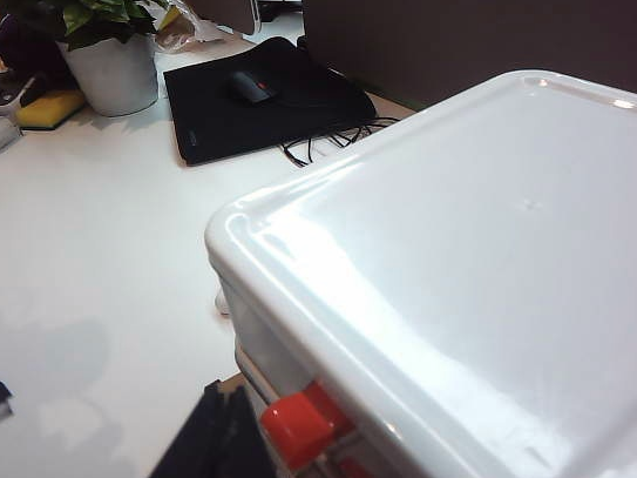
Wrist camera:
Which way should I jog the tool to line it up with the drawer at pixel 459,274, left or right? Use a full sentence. The lateral correction needed for the drawer at pixel 459,274 is to the right.
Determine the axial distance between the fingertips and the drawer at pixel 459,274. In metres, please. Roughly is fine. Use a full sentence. Projected onto the approach axis, the distance from the fingertips to the drawer at pixel 459,274 comes to 0.05 metres.
